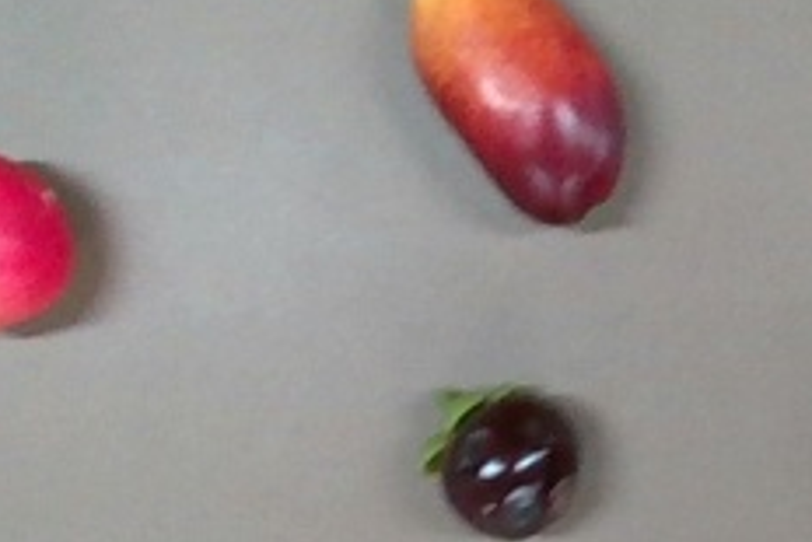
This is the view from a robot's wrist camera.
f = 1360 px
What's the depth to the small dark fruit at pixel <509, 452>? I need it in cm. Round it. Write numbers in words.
fifty-four centimetres

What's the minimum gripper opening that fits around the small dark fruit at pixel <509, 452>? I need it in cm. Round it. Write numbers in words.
six centimetres

